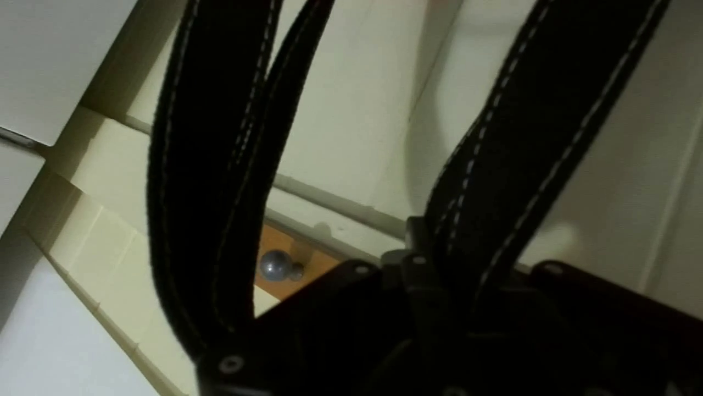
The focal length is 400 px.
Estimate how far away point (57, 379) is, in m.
0.40
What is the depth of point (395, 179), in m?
0.29
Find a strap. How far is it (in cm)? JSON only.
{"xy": [582, 40], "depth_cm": 10.1}
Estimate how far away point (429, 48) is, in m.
0.31
